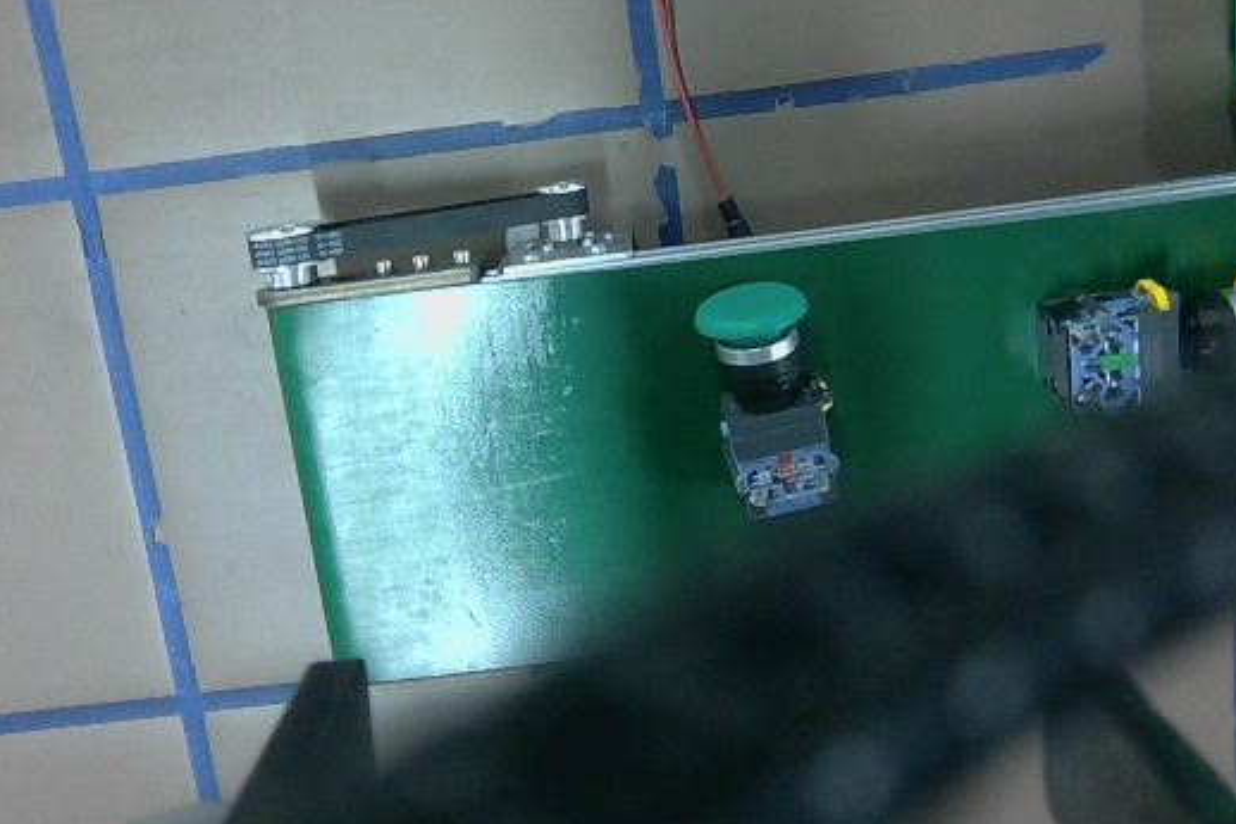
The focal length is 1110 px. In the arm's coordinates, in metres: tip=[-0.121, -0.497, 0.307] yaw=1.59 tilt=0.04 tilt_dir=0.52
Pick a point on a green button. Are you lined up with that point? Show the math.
Green button: at (743, 314)
Where the gripper would land: (634, 338)
Offset right in the picture ≈ 0.038 m
Offset up in the picture ≈ 0.010 m
Picture right, in the arm's axes = (cos(yaw), sin(yaw)) = (cos(1.59), sin(1.59)) = (-0.019, 1.000)
Picture up, in the arm's axes = (-sin(yaw), cos(yaw)) = (-1.000, -0.019)
Move = offset right × picture right + offset up × picture up = 0.038 × (-0.019, 1.000) + 0.010 × (-1.000, -0.019) = (-0.011, 0.038) m
New position = tip + move = (-0.121, -0.497) + (-0.011, 0.038) = (-0.132, -0.459) m
Length of the move = √((-0.011)² + 0.038²) = 0.040 m
Lined up (within 0.02 m)? 0.040 ≥ 0.02, so no
